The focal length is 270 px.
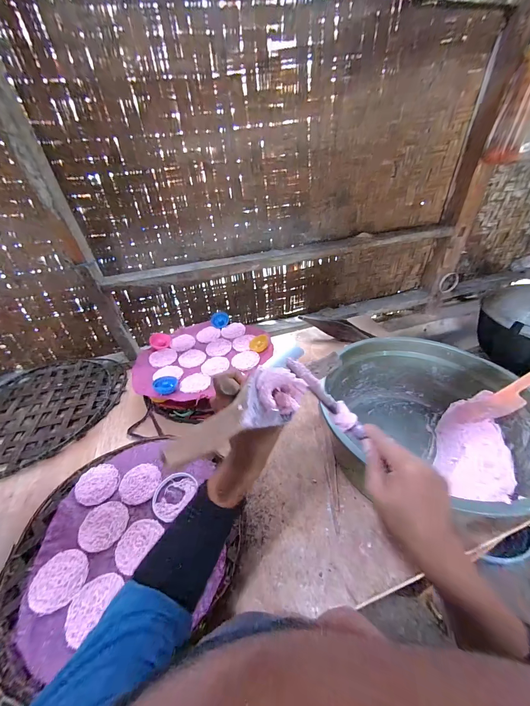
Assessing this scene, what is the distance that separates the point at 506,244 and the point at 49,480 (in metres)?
1.855

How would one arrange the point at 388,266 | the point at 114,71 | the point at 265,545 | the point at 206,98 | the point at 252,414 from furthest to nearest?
1. the point at 388,266
2. the point at 206,98
3. the point at 114,71
4. the point at 265,545
5. the point at 252,414

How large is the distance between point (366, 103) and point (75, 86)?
772mm

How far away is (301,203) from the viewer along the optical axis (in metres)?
0.909

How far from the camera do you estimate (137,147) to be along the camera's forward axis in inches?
29.22

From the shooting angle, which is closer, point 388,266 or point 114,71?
point 114,71

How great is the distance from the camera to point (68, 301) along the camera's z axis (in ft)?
2.843

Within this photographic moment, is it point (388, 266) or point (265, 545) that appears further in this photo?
point (388, 266)

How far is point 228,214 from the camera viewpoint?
2.883 feet

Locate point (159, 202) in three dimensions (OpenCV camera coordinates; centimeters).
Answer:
(-32.6, -46.5, 82.7)

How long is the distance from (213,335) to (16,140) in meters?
0.602

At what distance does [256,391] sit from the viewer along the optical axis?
310 millimetres

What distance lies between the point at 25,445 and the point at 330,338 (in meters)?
0.907

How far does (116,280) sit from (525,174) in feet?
5.005

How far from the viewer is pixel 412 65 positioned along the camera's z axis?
2.410 feet

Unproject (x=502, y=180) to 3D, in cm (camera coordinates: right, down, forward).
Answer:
(89.0, -64.4, 99.9)

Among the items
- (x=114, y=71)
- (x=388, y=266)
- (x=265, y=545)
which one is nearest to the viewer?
(x=265, y=545)

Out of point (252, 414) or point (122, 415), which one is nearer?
point (252, 414)

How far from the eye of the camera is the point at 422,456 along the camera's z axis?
0.600m

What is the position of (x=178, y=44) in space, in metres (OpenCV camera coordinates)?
(-0.210, -0.750, 0.649)

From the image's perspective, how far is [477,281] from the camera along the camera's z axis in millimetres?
1308

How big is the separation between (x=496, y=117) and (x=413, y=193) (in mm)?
260

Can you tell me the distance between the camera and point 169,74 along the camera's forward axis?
26.69 inches
